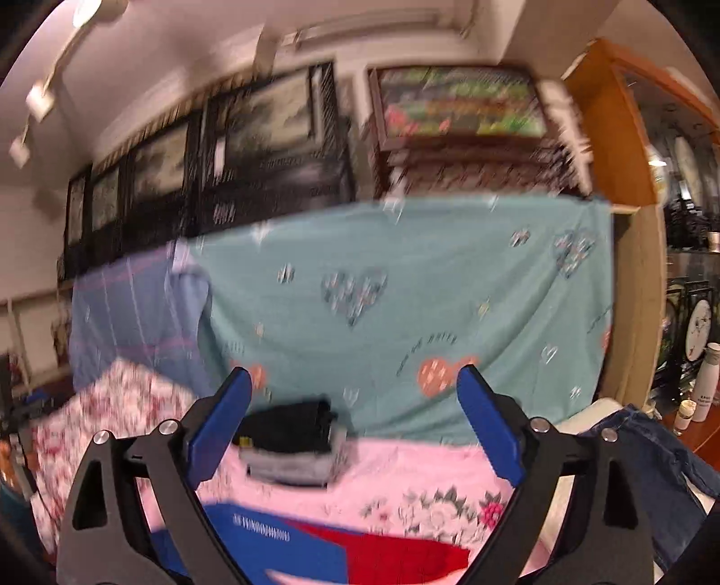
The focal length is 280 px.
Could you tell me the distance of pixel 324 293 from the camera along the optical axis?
2.324ft

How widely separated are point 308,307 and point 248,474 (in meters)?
0.519

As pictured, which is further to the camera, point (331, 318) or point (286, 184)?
point (286, 184)

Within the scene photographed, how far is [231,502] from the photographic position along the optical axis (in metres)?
0.520

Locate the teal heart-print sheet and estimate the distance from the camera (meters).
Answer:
(405, 293), 0.664 meters

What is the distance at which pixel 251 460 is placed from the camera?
579mm

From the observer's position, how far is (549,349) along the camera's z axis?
1.973ft

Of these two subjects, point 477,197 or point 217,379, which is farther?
point 217,379

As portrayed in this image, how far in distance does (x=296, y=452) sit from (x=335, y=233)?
1.784 feet

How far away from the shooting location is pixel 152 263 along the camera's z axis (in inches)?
32.51

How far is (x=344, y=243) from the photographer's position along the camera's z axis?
26.76 inches

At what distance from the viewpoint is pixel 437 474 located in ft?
1.828

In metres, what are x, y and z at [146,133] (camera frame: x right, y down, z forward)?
(-1.166, -0.888, 1.011)

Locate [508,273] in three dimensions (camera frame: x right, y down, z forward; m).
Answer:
(0.372, -0.049, 0.604)

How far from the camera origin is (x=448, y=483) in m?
0.525

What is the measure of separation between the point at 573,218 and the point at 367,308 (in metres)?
0.611

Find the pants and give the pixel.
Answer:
[315, 545]

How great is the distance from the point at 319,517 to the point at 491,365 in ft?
1.880

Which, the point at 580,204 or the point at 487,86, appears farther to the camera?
the point at 487,86
